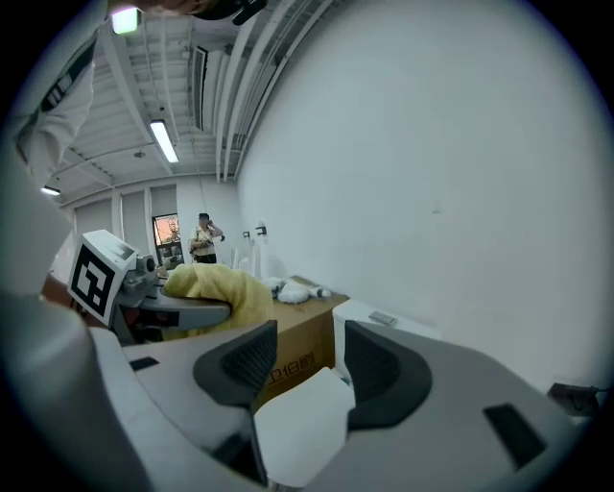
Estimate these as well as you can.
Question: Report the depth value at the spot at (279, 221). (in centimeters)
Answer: About 135.3 cm.

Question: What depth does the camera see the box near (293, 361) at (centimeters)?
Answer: About 57.4 cm.

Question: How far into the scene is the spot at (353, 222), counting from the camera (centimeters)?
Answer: About 65.4 cm.

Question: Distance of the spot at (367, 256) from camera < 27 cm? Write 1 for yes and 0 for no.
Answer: 0

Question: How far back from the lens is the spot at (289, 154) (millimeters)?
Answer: About 1033 mm.

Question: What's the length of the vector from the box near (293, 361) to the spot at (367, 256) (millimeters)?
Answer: About 595 mm.

